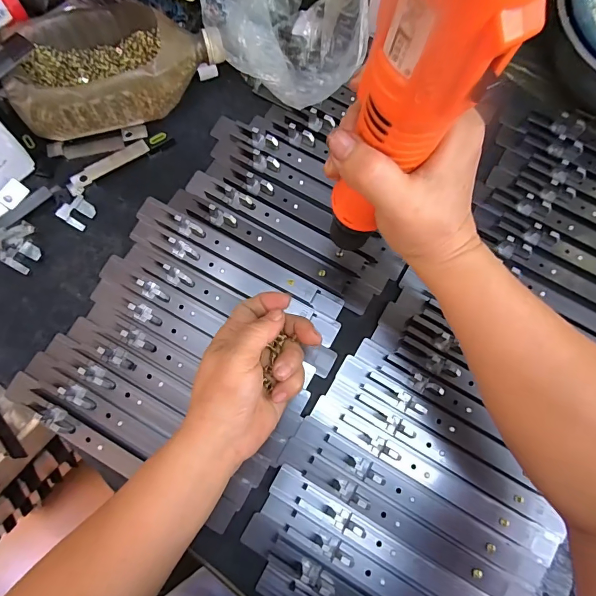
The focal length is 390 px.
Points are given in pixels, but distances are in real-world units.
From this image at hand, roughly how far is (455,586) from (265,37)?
0.49 m

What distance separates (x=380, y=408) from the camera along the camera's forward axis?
0.33 meters

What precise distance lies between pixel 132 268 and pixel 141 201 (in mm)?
73

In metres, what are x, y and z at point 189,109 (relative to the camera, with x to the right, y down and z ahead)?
(-0.117, -0.201, 0.422)

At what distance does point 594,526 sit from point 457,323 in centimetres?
12.9

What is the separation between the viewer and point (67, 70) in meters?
0.39

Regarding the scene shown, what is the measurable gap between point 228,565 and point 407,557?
0.451 feet

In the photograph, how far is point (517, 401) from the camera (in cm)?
22.5

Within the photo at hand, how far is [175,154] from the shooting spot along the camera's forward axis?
1.320 ft

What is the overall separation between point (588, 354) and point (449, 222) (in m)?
0.10

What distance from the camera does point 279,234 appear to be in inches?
14.49

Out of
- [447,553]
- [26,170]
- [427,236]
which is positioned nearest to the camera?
[427,236]

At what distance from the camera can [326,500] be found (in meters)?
0.30

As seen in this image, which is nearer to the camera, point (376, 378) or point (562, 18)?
point (376, 378)

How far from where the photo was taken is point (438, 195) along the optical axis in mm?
201

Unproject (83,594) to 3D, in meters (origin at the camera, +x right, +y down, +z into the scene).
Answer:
(-0.130, 0.178, 0.220)

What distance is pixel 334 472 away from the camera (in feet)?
1.01

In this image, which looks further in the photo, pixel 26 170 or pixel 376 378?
pixel 26 170

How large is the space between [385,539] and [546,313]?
0.657 ft

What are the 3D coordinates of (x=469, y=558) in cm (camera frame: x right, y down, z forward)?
(12.9, 19.7, 29.1)

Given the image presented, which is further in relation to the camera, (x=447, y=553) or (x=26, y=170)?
(x=26, y=170)

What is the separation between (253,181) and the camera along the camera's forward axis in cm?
38.1

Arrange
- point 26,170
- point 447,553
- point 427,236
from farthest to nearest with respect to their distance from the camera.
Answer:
point 26,170 → point 447,553 → point 427,236
